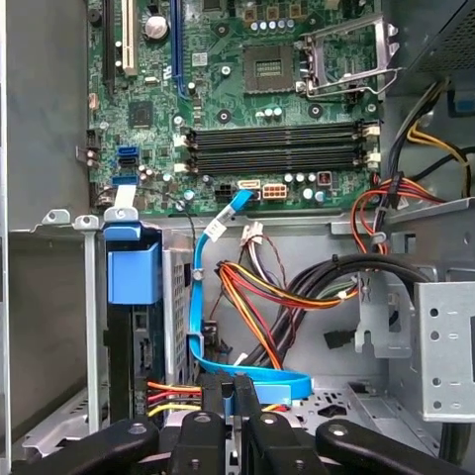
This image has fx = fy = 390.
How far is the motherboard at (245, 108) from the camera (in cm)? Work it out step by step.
True size ≈ 24.3 cm
Endpoints: (89, 108), (378, 108)
Apparent size = 378 − 89 = 289 px
Distance from the camera = focal length × true size / apparent size = 390 × 24.3 / 289 = 32.8 cm
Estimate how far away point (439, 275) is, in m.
0.223
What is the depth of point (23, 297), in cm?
24.5
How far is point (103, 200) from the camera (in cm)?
33.7
